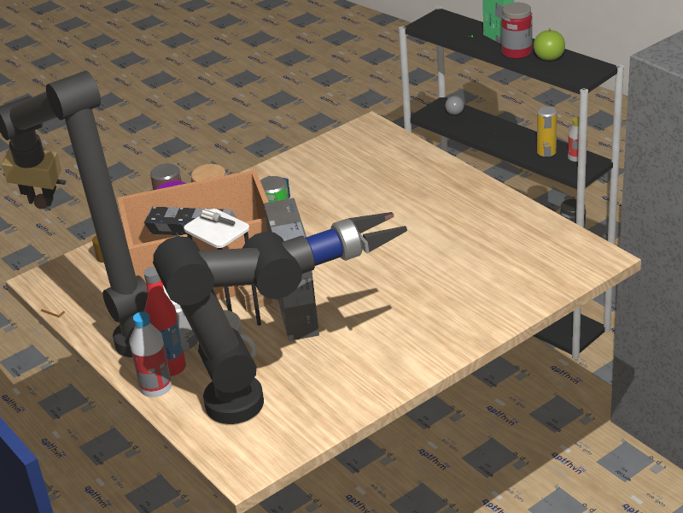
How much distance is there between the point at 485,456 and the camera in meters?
3.55

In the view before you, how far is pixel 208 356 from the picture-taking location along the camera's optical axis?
2384 mm

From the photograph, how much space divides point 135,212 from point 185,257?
23.81 inches

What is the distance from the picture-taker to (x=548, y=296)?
2.68 m

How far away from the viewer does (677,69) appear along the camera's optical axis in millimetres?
2898

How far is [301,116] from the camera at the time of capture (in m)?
5.12

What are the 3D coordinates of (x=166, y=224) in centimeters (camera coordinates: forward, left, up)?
(274.6, 36.4, 6.6)

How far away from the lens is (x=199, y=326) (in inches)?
91.58

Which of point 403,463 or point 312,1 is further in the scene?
point 312,1

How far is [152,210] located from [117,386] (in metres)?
0.41

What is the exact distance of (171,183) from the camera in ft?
9.55

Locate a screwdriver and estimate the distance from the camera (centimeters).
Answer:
(214, 216), 254.4 centimeters

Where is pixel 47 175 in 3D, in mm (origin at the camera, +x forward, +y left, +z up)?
(2744, 609, 167)

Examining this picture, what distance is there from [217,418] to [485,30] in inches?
63.49

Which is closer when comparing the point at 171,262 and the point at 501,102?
the point at 171,262

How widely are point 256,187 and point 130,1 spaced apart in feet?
11.69

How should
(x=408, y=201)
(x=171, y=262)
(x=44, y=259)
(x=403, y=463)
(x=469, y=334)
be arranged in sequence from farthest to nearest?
(x=44, y=259), (x=403, y=463), (x=408, y=201), (x=469, y=334), (x=171, y=262)

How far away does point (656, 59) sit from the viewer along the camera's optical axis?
2.94m
